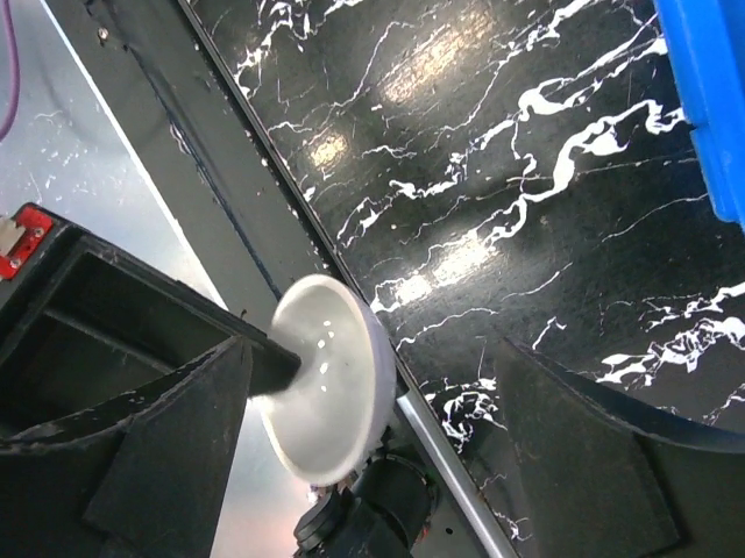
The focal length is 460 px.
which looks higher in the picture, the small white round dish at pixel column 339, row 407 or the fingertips The fingertips are higher in the picture.
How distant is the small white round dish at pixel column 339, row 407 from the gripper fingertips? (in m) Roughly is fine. My estimate: 0.02 m.
